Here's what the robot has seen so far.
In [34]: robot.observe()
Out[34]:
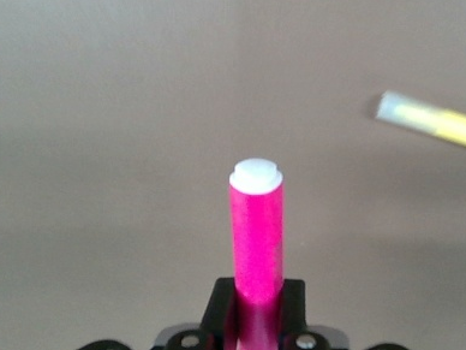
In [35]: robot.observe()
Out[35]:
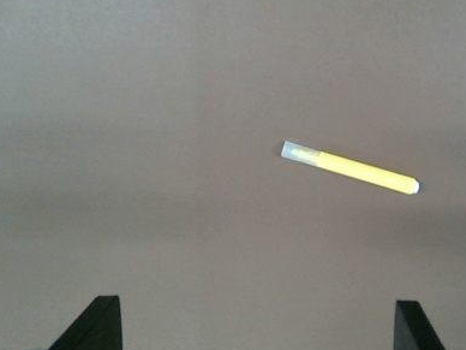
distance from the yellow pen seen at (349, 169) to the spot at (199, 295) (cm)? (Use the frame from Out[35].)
20.4 cm
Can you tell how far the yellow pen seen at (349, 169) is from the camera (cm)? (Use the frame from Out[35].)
42.4 cm
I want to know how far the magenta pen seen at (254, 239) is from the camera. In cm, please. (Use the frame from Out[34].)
13.2 cm
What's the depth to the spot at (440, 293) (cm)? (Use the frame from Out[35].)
44.3 cm
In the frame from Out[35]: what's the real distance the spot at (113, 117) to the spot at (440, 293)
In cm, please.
36.2 cm
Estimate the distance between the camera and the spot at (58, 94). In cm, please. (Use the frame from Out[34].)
28.9 cm
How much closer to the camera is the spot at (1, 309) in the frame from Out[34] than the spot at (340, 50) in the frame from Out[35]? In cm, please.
7.3 cm
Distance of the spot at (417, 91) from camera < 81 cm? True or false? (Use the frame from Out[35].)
true
